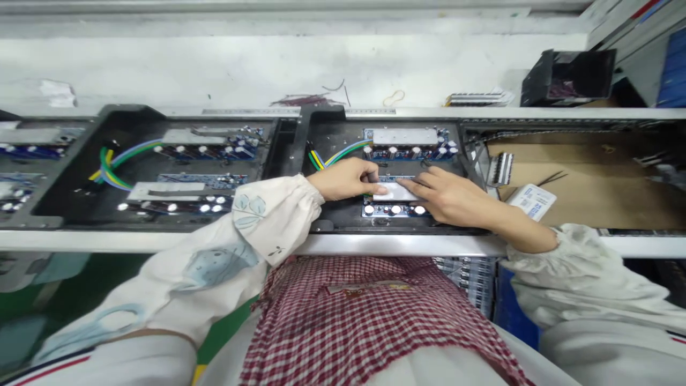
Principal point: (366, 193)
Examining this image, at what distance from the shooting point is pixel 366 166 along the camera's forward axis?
22.8cm

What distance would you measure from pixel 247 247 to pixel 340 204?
14.0 centimetres

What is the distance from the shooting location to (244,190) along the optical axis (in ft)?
0.607

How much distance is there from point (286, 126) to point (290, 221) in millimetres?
302

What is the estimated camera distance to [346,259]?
0.307 m

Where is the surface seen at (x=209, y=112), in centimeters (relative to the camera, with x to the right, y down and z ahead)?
(-32.0, -21.9, 34.2)

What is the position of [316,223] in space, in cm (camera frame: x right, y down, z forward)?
(-6.6, 5.2, 22.0)

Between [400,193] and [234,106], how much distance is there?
46.6cm

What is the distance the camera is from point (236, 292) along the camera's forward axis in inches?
7.30

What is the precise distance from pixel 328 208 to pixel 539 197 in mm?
443

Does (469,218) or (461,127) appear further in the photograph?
(461,127)

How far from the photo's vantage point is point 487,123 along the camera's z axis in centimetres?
34.6

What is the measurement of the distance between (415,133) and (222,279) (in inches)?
14.38

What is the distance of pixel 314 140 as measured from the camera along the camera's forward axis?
12.64 inches

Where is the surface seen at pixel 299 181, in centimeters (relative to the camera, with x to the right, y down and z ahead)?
(-7.6, -1.8, 19.0)

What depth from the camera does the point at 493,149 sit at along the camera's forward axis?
0.434 metres

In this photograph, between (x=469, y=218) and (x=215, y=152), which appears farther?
(x=215, y=152)

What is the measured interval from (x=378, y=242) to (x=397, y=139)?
24.7cm

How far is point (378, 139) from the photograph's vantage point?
0.284 metres

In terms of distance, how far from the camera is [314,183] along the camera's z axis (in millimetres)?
194
